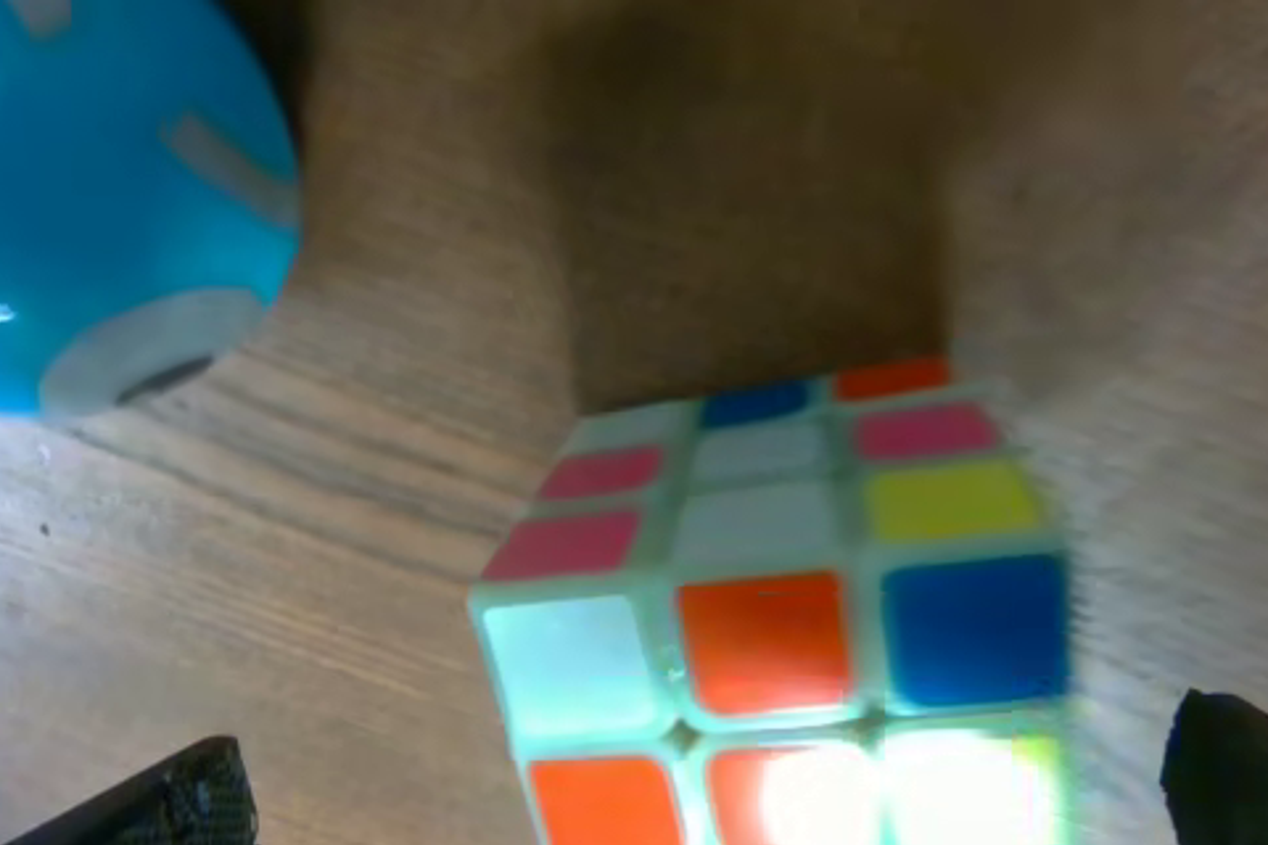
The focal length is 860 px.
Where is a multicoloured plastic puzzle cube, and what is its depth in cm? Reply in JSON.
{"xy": [770, 598], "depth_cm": 7.7}
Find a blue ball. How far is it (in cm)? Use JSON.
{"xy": [67, 159], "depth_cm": 8.1}
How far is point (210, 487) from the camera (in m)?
0.150
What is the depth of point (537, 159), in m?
0.121
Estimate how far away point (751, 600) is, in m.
0.078
